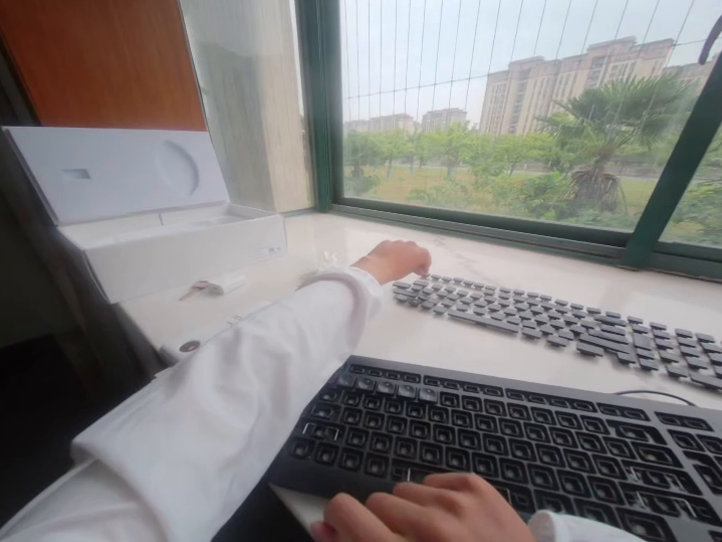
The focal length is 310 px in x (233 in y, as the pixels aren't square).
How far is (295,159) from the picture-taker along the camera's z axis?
1.690m

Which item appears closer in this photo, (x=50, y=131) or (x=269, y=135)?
(x=50, y=131)

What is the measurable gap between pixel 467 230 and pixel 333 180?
1.817 ft

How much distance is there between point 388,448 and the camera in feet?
0.838

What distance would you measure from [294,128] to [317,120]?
0.696m

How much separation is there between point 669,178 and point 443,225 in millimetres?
509

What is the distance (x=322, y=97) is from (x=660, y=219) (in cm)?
97.9

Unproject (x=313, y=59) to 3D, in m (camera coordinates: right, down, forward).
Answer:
(-0.144, -0.844, 0.878)

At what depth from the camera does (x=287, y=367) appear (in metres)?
0.244

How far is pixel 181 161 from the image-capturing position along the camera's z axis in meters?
0.679

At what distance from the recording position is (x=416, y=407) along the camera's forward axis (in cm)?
28.9

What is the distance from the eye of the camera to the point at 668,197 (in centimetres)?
54.1

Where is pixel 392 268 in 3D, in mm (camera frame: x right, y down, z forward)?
(42, -6, 420)

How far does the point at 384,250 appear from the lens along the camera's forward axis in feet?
1.446

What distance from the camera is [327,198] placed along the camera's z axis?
3.777ft

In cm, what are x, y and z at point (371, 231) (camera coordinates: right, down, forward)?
(3.4, -18.4, 105.6)

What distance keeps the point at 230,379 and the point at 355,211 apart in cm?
99.2

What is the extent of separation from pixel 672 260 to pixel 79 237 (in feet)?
3.828

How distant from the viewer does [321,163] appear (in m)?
1.074
